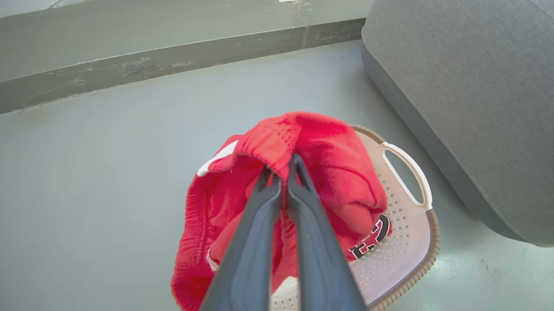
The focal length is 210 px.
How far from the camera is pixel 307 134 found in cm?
10.7

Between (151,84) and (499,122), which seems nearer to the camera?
(499,122)

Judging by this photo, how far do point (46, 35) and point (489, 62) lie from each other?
0.83m

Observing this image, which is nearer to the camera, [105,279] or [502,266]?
[105,279]

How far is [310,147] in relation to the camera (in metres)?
0.11

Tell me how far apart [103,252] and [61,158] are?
0.691 ft

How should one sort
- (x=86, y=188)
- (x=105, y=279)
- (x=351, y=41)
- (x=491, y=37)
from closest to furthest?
(x=491, y=37)
(x=105, y=279)
(x=86, y=188)
(x=351, y=41)

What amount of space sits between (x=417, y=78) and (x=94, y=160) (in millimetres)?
632

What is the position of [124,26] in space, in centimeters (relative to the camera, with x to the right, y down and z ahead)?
(-34.8, -28.2, 46.8)

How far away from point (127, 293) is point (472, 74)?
0.62 metres

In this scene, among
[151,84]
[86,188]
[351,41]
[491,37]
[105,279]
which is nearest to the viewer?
[491,37]

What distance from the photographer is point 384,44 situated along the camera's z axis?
0.43m

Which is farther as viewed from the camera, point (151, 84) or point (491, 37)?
point (151, 84)

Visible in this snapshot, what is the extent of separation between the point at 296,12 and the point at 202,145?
1.432 feet

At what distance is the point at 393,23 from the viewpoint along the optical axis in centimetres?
39.8

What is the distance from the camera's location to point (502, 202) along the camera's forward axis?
0.31 meters

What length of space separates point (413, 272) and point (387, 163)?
0.488 feet

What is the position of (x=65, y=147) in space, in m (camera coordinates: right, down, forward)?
(-0.419, -0.003, 0.401)

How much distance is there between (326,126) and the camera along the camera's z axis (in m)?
0.10

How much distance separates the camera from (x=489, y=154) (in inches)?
12.27

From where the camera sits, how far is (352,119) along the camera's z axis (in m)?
0.52

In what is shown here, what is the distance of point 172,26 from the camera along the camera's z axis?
48.3 centimetres

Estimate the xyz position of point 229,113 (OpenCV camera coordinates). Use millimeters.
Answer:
(-108, -81, 481)
